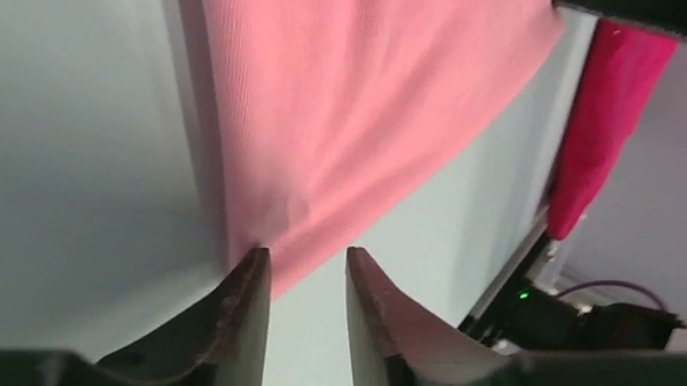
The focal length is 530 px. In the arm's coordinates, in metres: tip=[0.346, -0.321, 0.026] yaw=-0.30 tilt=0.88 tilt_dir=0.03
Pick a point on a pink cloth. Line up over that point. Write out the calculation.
Pink cloth: pixel (377, 0)
Spot straight below the gripper: (270, 236)
Offset right in the picture ~ 0.042 m
Offset up in the picture ~ 0.059 m
Picture right, in the arm's axes = (cos(yaw), sin(yaw)) = (cos(-0.30), sin(-0.30)) = (0.955, -0.296)
Picture up, in the arm's axes = (-sin(yaw), cos(yaw)) = (0.296, 0.955)
Move = offset right * picture right + offset up * picture up = 0.042 * (0.955, -0.296) + 0.059 * (0.296, 0.955) = (0.058, 0.044) m
Target = tip + move = (0.346, -0.321) + (0.058, 0.044) = (0.404, -0.277) m
Distance to move = sqrt(0.058**2 + 0.044**2) = 0.073 m
Lined up before the move (within 0.02 m)? 0.073 >= 0.02, so no
